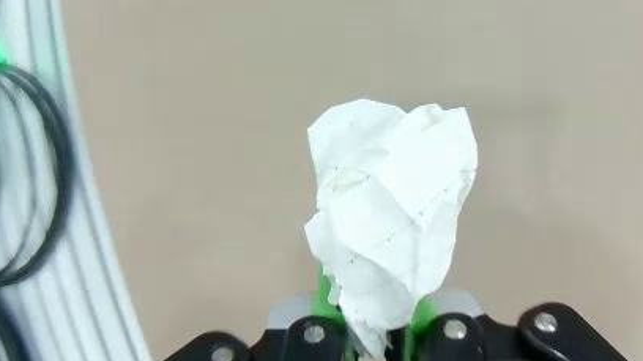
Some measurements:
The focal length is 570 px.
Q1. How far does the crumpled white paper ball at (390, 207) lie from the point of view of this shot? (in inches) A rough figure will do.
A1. 4 inches

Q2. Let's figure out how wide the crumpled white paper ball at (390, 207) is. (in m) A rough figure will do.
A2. 0.03 metres

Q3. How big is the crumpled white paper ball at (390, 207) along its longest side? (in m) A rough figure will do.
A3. 0.05 metres

